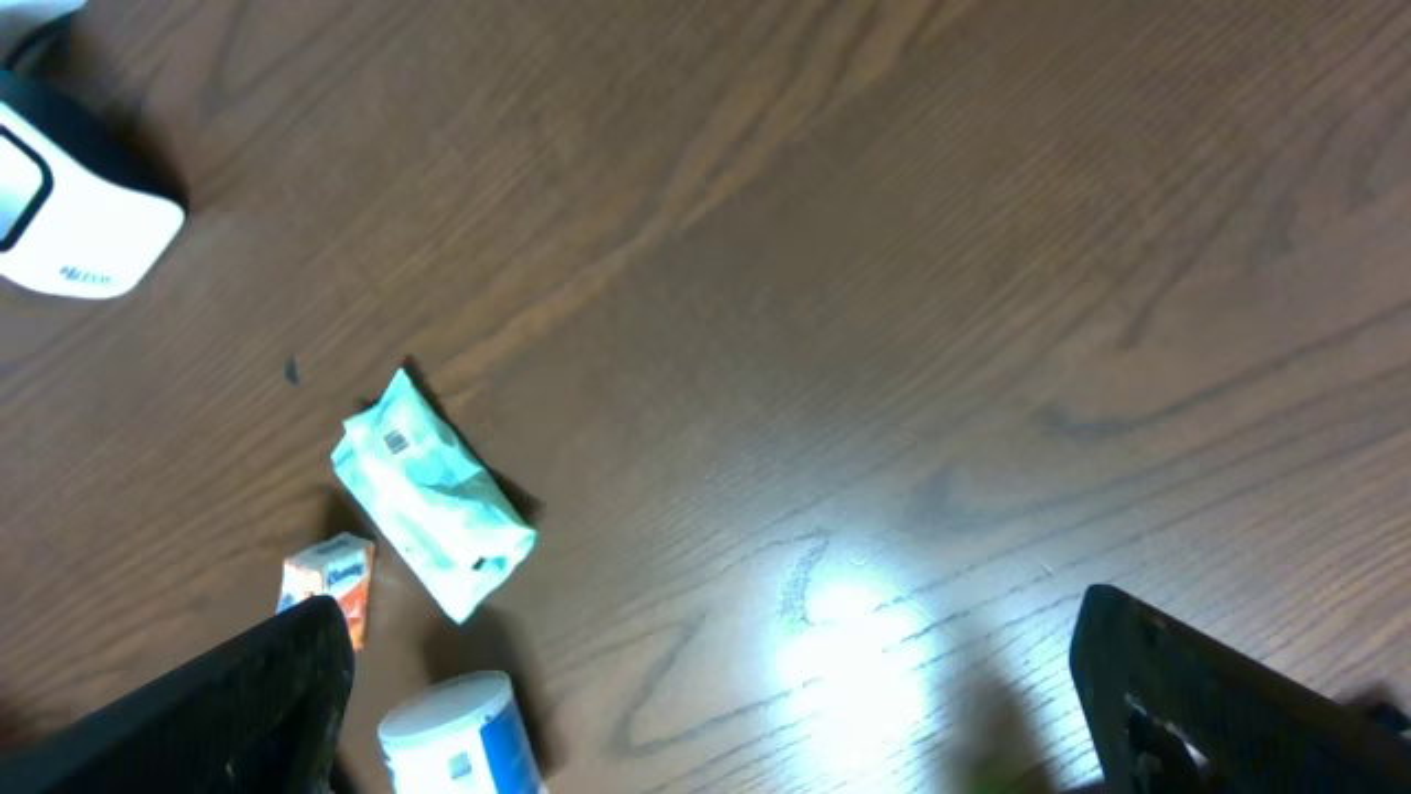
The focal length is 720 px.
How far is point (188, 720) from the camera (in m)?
0.07
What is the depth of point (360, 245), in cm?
42.5
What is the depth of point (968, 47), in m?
0.34
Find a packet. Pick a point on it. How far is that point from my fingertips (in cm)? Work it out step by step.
Where the fingertips would meet: at (697, 656), depth ≈ 9.5 cm
Packet: at (428, 495), depth ≈ 41.0 cm
Ahead = object depth - fingertip depth = 41.0 - 9.5 = 31.5 cm
Right of the fingertips ≈ -15.5 cm
Down from the fingertips ≈ 2.3 cm
Total distance = √(ahead² + right² + down²) = √(31.5² + (-15.5)² + 2.3²) = 35.2 cm
